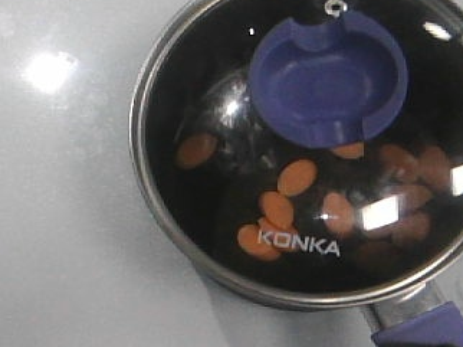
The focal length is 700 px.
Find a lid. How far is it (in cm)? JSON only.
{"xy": [322, 104], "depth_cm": 27.7}
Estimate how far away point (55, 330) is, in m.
0.405
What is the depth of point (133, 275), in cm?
40.8
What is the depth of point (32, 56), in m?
0.445
